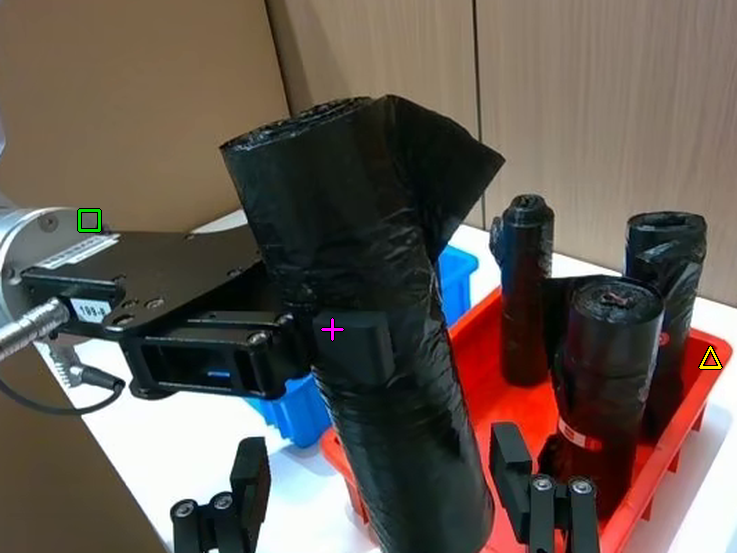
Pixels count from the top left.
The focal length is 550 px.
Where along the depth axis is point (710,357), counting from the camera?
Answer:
The camera is 379 mm from point (710,357).
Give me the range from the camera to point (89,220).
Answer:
I'd estimate 229 mm.
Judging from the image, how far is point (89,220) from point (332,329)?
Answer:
My estimate is 144 mm.
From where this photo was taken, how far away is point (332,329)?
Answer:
Maybe 142 mm.
